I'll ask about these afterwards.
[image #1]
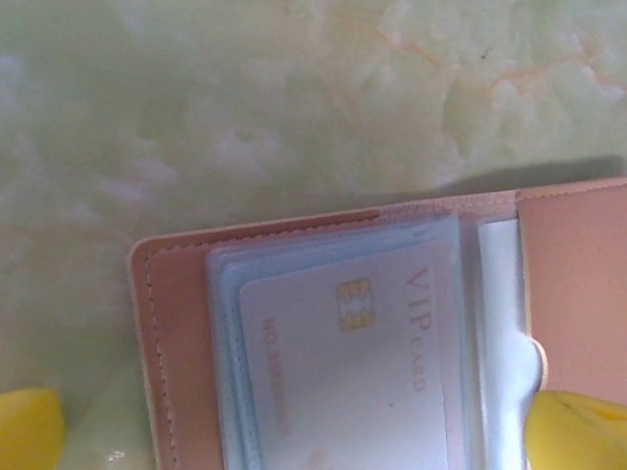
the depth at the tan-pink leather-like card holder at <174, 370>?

About 10.1 centimeters from the camera.

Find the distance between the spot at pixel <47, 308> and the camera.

That's 9.0 centimeters.

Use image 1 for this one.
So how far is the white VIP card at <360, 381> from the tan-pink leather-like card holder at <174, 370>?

~4.5 centimeters

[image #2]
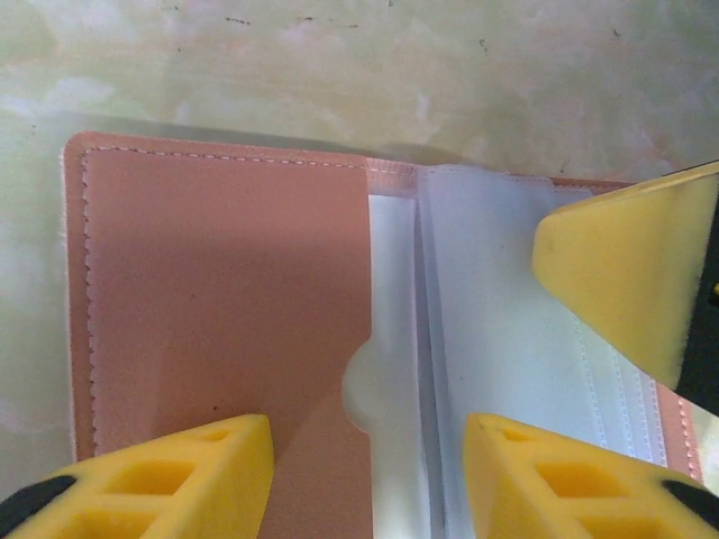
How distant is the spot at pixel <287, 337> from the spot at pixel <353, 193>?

Just about 3.6 centimeters.

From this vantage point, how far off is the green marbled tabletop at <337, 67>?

The camera is 10.9 centimeters from the green marbled tabletop at <337, 67>.

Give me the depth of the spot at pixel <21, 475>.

Approximately 8.2 centimeters.

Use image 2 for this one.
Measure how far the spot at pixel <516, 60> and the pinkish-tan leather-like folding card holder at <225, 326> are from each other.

approx 11.0 centimeters

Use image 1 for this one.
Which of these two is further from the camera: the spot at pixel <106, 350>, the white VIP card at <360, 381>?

The white VIP card at <360, 381> is deeper.

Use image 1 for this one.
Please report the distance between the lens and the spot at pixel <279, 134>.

Depth: 10.8 centimeters.

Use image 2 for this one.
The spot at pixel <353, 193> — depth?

I'd estimate 10.2 centimeters.

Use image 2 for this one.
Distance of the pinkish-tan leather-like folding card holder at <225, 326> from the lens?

9.0 centimeters.

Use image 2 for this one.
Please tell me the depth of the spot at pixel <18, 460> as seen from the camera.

Roughly 8.2 centimeters from the viewpoint.

